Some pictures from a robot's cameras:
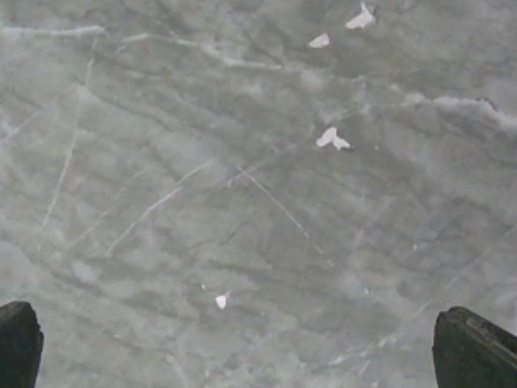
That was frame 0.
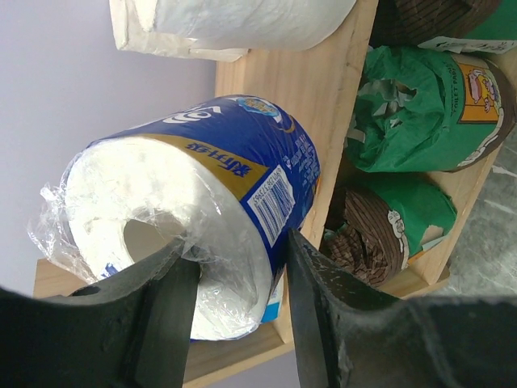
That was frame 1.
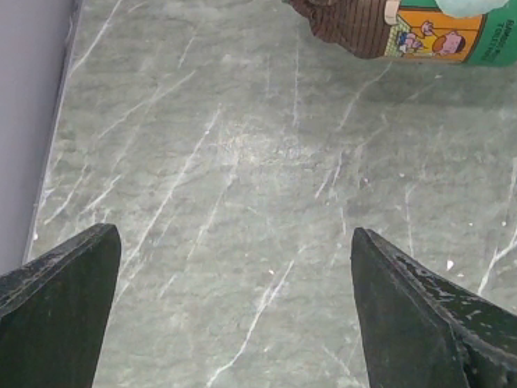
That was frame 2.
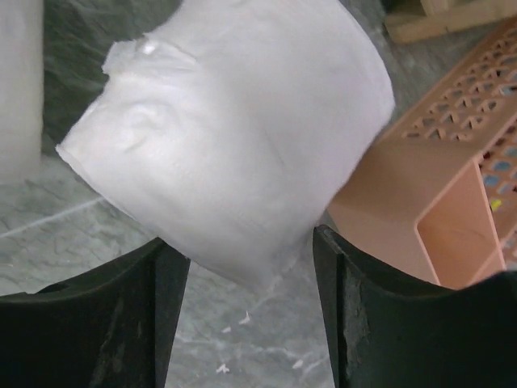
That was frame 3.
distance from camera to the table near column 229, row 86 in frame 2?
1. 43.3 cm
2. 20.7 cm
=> 1. 43.3 cm
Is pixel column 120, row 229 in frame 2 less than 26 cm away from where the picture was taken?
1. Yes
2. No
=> 2. No
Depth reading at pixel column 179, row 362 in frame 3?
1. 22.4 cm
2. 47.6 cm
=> 1. 22.4 cm
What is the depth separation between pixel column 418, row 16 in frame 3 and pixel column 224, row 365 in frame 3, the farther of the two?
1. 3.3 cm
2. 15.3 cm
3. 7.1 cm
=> 1. 3.3 cm
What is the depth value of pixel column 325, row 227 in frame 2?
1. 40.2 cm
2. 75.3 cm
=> 1. 40.2 cm
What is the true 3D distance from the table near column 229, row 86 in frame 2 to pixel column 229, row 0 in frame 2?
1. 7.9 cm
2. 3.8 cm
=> 1. 7.9 cm
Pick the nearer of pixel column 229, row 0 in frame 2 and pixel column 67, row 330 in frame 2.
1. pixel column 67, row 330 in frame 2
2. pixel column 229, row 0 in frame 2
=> 1. pixel column 67, row 330 in frame 2
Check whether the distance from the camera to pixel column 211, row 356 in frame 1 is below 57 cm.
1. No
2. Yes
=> 2. Yes
